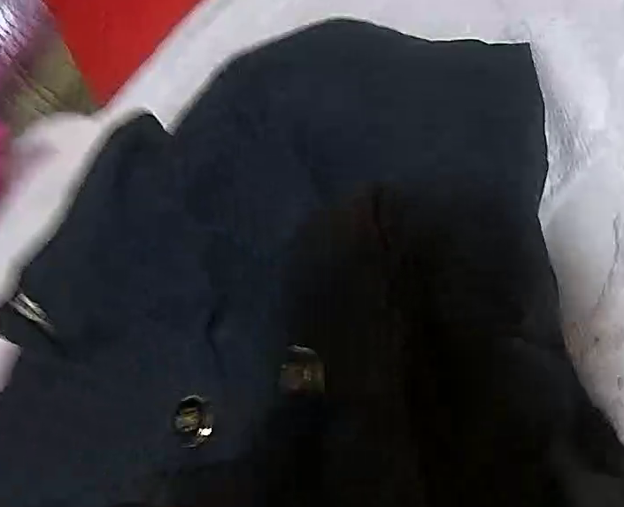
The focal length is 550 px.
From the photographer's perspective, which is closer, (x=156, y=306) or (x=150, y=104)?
(x=156, y=306)

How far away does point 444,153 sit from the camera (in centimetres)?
15.6

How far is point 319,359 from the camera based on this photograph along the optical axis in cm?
11.3

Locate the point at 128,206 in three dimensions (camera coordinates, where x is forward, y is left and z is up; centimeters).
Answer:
(28.1, 9.9, 2.5)

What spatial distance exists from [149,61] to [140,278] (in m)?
0.362

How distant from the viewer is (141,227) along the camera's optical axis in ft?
0.869

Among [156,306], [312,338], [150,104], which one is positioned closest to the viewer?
[312,338]

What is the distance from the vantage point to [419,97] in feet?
0.565

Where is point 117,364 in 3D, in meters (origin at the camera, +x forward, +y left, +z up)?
(0.249, 0.096, -0.052)

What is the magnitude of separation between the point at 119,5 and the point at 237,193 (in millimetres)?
491

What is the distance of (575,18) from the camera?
0.169 metres

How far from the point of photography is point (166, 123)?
0.389 m

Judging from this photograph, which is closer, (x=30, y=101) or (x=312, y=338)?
(x=312, y=338)

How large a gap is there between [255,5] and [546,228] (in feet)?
1.107

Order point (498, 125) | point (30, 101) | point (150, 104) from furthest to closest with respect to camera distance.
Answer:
1. point (30, 101)
2. point (150, 104)
3. point (498, 125)

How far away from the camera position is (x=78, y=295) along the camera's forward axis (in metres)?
0.281

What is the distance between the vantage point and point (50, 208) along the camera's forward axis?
49.1 cm

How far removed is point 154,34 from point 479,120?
49.9 cm

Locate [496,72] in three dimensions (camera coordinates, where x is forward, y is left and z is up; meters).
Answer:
(0.167, -0.060, 0.061)

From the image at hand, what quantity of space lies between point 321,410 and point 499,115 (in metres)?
0.107

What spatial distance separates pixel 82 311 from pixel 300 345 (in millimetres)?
202

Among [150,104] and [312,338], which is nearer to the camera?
[312,338]

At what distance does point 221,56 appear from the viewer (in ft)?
1.267
